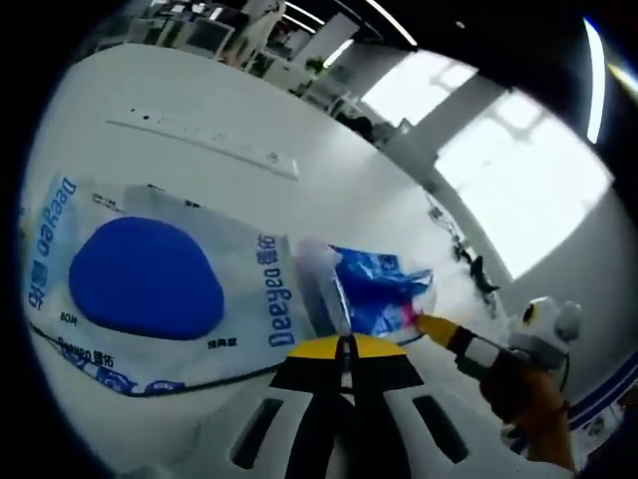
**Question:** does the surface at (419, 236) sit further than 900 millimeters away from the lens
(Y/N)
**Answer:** N

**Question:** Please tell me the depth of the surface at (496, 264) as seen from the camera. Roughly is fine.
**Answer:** about 1631 millimeters

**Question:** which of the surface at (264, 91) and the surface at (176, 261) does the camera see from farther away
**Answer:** the surface at (264, 91)

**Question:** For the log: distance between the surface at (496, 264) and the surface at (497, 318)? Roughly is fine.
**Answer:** about 1180 millimeters

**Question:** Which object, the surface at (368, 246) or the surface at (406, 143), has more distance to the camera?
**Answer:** the surface at (406, 143)

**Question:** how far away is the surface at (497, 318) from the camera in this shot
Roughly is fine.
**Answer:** about 751 millimeters

